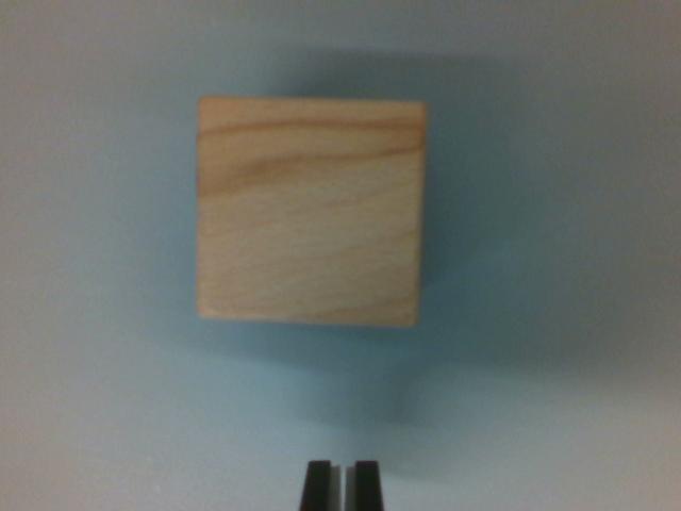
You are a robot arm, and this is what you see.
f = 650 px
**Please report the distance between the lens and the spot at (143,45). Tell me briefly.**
167 mm or so.

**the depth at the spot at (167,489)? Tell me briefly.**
The spot at (167,489) sits about 174 mm away.

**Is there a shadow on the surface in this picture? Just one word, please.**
Yes

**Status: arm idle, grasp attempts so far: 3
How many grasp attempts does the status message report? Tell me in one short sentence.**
The status message reports 3 grasp attempts so far.

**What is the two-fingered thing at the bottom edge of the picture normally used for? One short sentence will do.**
It is normally used for gripping and picking things up.

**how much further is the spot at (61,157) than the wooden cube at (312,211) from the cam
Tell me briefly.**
About 43 mm.

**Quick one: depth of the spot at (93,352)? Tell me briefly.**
About 172 mm.

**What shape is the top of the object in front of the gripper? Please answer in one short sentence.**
Its top is roughly square.

